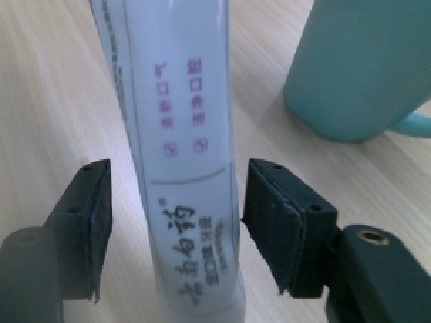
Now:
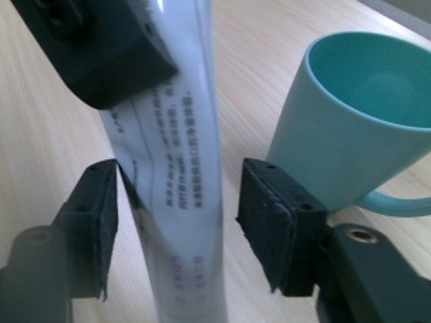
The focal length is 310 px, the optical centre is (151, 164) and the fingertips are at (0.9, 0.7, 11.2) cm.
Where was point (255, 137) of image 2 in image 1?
[271, 64]
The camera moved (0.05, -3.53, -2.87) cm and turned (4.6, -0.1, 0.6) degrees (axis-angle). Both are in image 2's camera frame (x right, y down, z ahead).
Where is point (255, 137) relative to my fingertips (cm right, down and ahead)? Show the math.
In image 1: (271, 64)
Lens distortion: small
With the camera's turn undone = (271, 64) rotated by (-4.6, 0.1, -0.6) degrees = (268, 90)
Shift in y = 90 - 137 = -47 px
Pixels from centre = 90 - 164 = -74 px
Depth = (focal length * move down - pixels from centre * move ahead) / shift = (310 * (-3.53) - (-74) * (-2.87)) / (-47) = (-1094.3 - 212.38) / (-47) = -1306.68 / (-47) = 27.8 cm
Right of the camera = (x - centre x) * depth / focal length = (255 - 151) * 27.8 / 310 = 9.3 cm
Down from the camera = (y - centre y) * depth / focal length = (137 - 164) * 27.8 / 310 = -2.4 cm
Offset = (right, down, depth) - fingertips = (9.3, -2.4, 27.8) - (0.9, 0.7, 11.2) = (8.4, -3.1, 16.6) cm
Between the fingers? no
